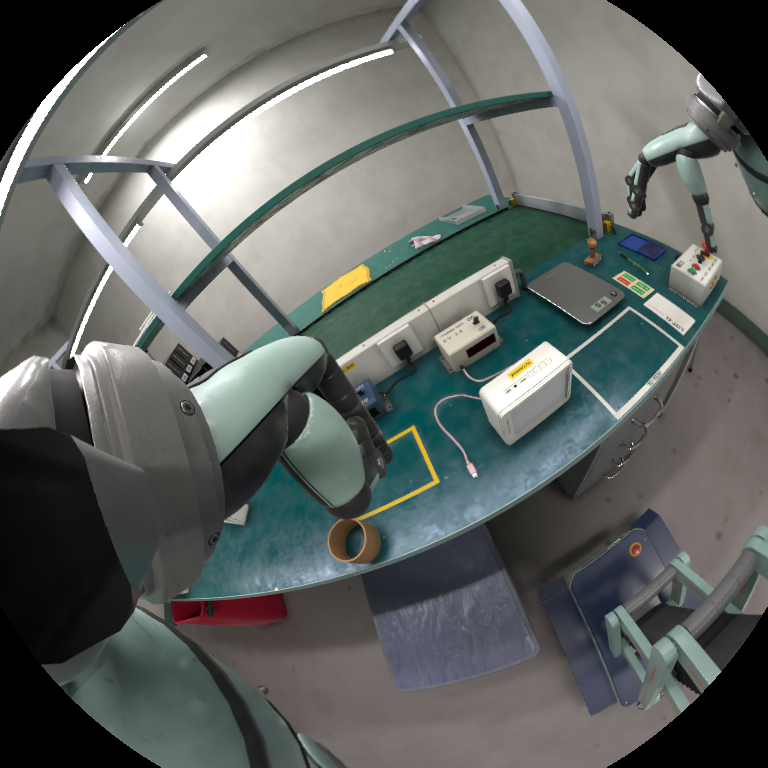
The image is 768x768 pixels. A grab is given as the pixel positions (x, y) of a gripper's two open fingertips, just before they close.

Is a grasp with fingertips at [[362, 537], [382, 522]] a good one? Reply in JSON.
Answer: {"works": true}

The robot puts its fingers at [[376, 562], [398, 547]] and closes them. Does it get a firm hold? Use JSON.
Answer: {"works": false, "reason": "misses"}

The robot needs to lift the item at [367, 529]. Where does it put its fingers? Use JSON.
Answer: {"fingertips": [[368, 566], [372, 519]]}

